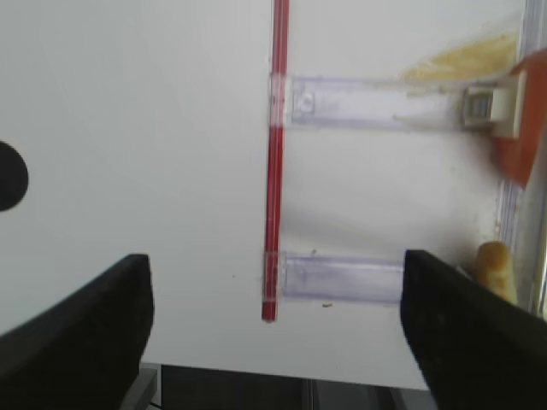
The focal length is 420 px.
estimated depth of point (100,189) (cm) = 32.7
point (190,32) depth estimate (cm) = 30.1
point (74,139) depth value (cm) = 32.2
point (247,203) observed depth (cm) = 31.7
